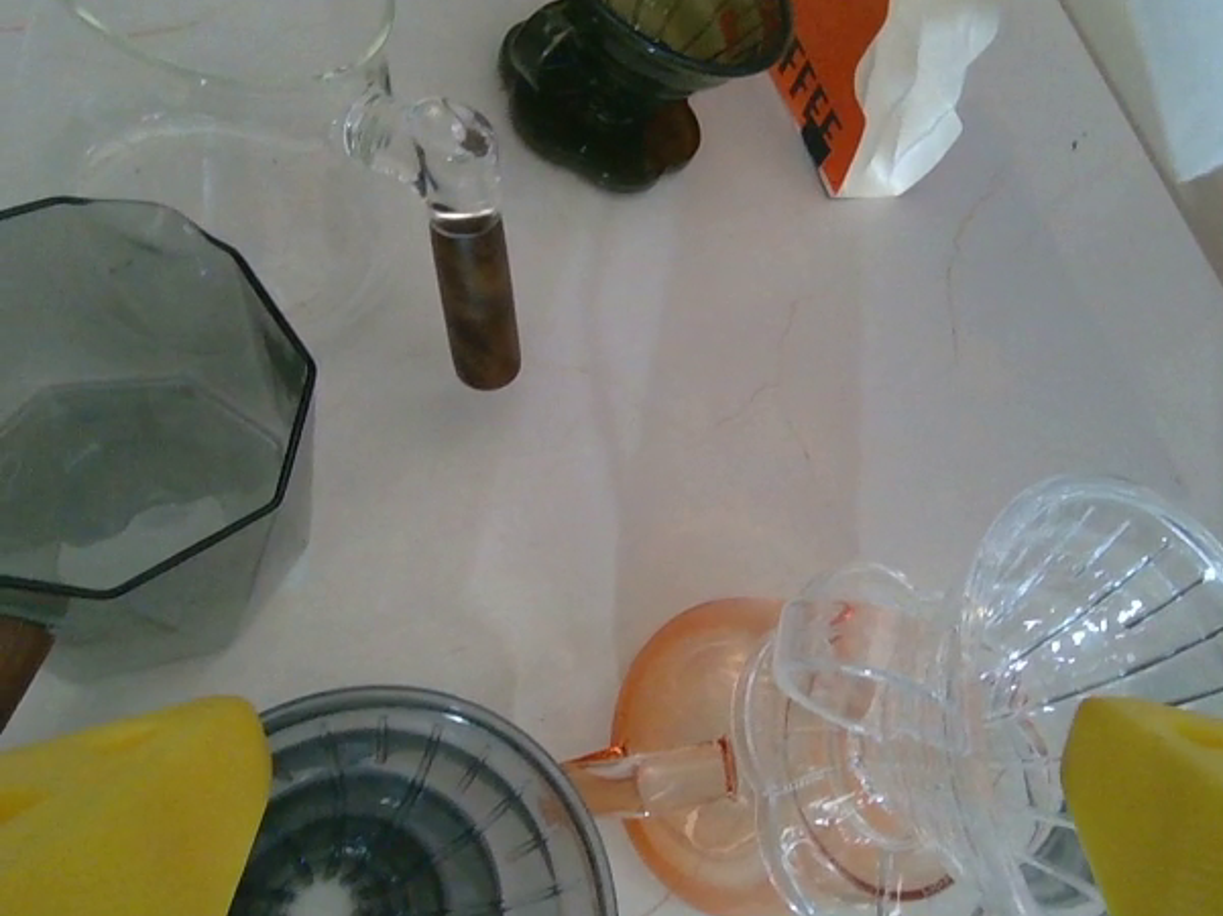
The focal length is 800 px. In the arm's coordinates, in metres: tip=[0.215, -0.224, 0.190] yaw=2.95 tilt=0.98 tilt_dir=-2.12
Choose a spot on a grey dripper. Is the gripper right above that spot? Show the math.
Grey dripper: pixel (420, 829)
Going straight down, the gripper lands at: (446, 779)
Error right in the image ≈ 0.000 m
Error up in the image ≈ -0.011 m
Image right, in the arm's axes = (cos(yaw), sin(yaw)) = (cos(2.95), sin(2.95)) = (-0.982, 0.190)
Image up, in the arm's axes = (-sin(yaw), cos(yaw)) = (-0.190, -0.982)
Move = error right × image right + error up × image up = 0.000 × (-0.982, 0.190) + (-0.011) × (-0.190, -0.982) = (0.002, 0.011) m
Goal = tip + move = (0.215, -0.224) + (0.002, 0.011) = (0.217, -0.213) m
Distance to move = √(0.002² + 0.011²) = 0.011 m
Lined up (within 0.02 m)? 0.011 < 0.02, so yes
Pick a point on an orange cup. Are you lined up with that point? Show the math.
Orange cup: pixel (694, 705)
Going straight down, the gripper lands at: (446, 779)
Error right in the image ≈ 0.099 m
Error up in the image ≈ 0.028 m
Image right, in the arm's axes = (cos(yaw), sin(yaw)) = (cos(2.95), sin(2.95)) = (-0.982, 0.190)
Image up, in the arm's axes = (-sin(yaw), cos(yaw)) = (-0.190, -0.982)
Move = error right × image right + error up × image up = 0.099 × (-0.982, 0.190) + 0.028 × (-0.190, -0.982) = (-0.103, -0.009) m
Goal = tip + move = (0.215, -0.224) + (-0.103, -0.009) = (0.112, -0.233) m
Distance to move = √((-0.103)² + (-0.009)²) = 0.103 m
Lined up (within 0.02 m)? 0.103 ≥ 0.02, so no
